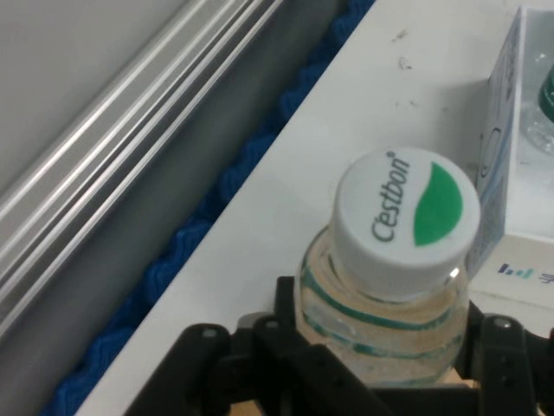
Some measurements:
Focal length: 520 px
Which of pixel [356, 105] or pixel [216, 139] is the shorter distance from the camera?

pixel [356, 105]

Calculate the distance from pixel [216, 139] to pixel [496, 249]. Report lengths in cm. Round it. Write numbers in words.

forty-four centimetres

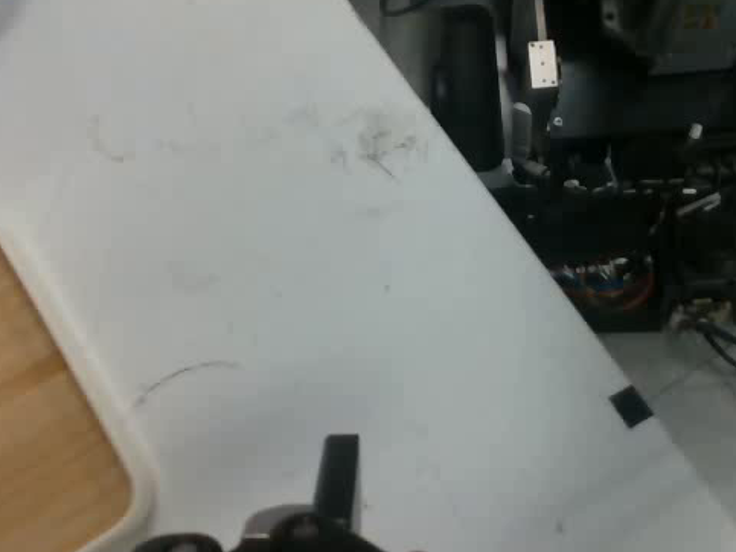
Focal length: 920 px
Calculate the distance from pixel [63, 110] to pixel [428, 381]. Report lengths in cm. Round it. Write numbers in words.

twenty-five centimetres

